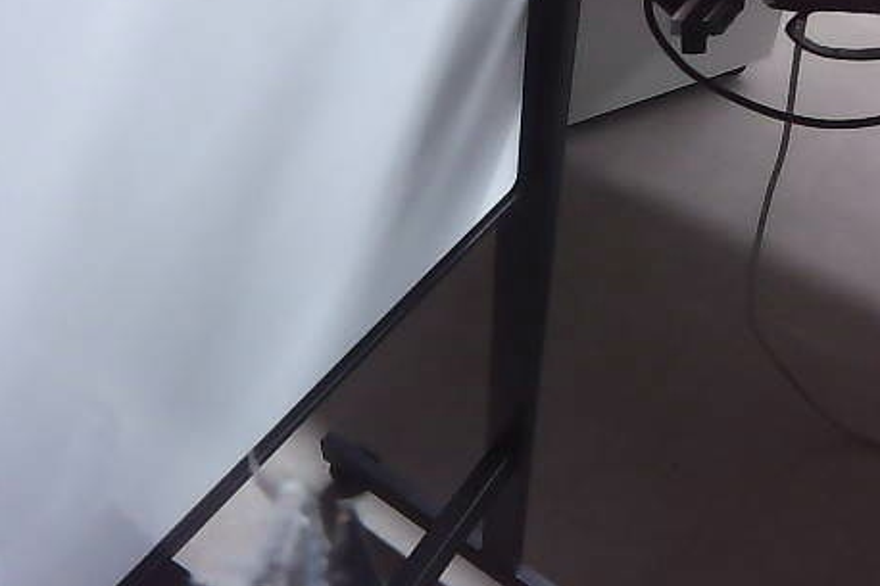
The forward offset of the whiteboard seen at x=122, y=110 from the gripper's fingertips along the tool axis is 201 mm.
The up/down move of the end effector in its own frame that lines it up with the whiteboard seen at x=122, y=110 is 39 mm down.
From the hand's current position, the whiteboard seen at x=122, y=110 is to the left.
